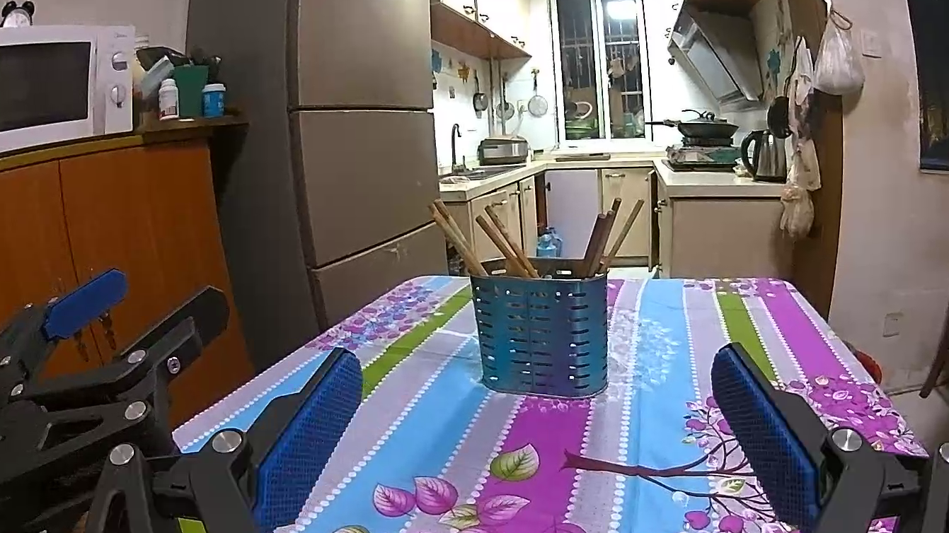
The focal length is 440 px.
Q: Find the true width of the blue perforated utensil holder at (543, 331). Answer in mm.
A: ~140 mm
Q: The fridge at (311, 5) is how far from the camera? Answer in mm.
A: ~785 mm
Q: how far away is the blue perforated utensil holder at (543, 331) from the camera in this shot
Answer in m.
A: ~0.44 m
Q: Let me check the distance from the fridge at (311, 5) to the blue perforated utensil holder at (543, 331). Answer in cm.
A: ~85 cm
